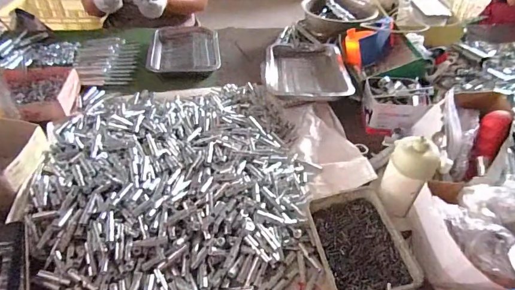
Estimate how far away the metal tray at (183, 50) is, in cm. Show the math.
Opposite edges: (148, 50), (219, 49)
Actual span ≈ 20.4 cm
Span in pixels = √((219 − 148)² + (50 − 49)²) = 71 px
Focal length ≈ 350 px
Distance from the camera = focal length × actual span / span in pixels = 350 × 20.4 / 71 = 100.6 cm
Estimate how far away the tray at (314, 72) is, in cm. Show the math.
Opposite edges: (261, 75), (349, 76)
Actual span ≈ 21.0 cm
Span in pixels = √((349 − 261)² + (76 − 75)²) = 88 px
Distance from the camera = focal length × actual span / span in pixels = 350 × 21.0 / 88 = 83.5 cm
